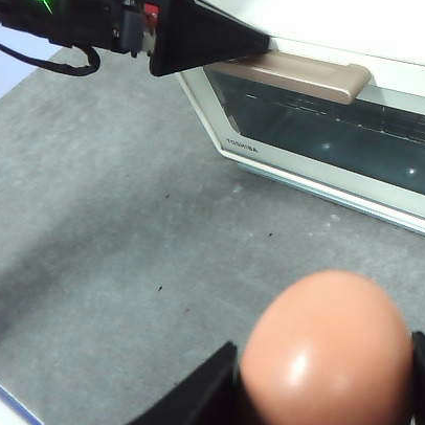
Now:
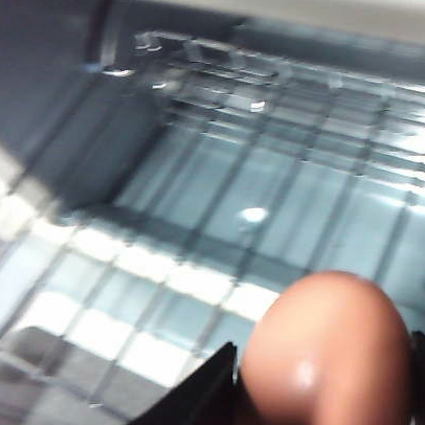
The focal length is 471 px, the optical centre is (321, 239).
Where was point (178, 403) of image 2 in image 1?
on the gripper
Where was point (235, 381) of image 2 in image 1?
on the gripper
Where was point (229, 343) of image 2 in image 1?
on the gripper
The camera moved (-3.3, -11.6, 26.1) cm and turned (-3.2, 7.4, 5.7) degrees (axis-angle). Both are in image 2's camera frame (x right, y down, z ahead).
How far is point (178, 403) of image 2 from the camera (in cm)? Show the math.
Match in image 1: it moves with the camera, so can't triangulate
Depth by eye ≈ 8.8 cm
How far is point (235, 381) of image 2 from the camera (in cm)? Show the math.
Match in image 1: it moves with the camera, so can't triangulate
Depth by eye ≈ 10.6 cm
